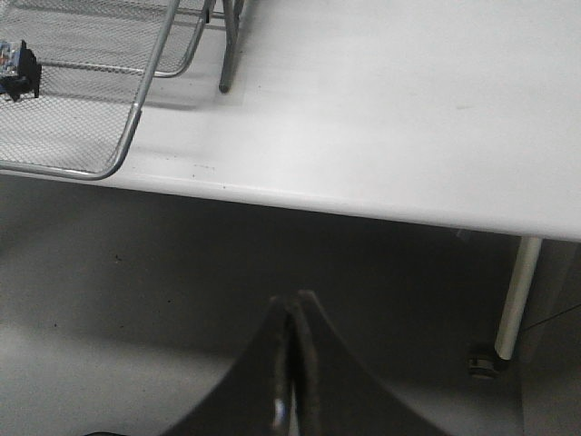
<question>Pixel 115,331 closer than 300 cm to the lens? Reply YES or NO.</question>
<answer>YES</answer>
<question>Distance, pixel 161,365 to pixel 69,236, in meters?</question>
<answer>0.443 m</answer>
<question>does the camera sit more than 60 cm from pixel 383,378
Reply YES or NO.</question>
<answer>YES</answer>
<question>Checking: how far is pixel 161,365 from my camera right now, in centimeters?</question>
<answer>107.0 cm</answer>
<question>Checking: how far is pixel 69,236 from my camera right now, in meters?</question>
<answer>1.223 m</answer>
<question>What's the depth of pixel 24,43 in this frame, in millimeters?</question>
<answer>335 mm</answer>
